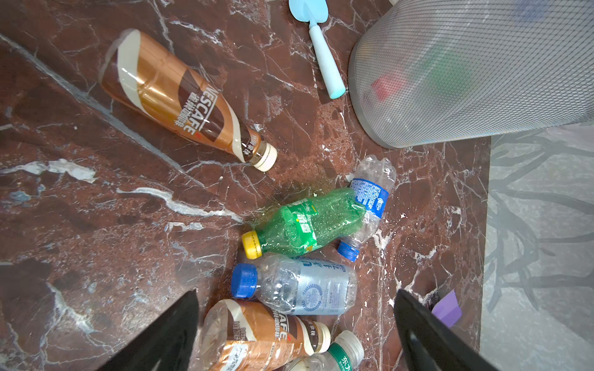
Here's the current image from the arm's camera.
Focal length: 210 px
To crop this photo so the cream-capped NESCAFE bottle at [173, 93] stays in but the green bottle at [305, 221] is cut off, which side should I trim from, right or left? right
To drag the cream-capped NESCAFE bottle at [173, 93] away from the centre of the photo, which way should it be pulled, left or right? left
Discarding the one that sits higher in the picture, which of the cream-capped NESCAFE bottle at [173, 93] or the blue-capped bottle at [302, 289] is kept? the blue-capped bottle
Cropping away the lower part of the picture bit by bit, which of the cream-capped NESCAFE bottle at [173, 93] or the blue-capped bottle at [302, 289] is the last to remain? the cream-capped NESCAFE bottle
